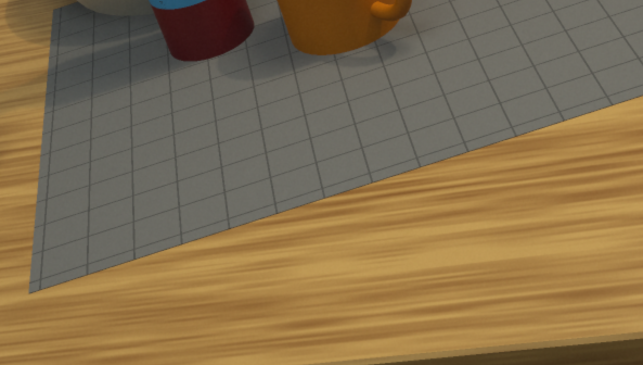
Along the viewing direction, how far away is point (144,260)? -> Roughly 73.2 cm
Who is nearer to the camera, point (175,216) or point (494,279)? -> Point (494,279)
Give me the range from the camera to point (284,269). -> Roughly 68.8 cm
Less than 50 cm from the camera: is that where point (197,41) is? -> No
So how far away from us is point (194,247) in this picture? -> Roughly 72.8 cm
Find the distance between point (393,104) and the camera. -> Roughly 78.5 cm
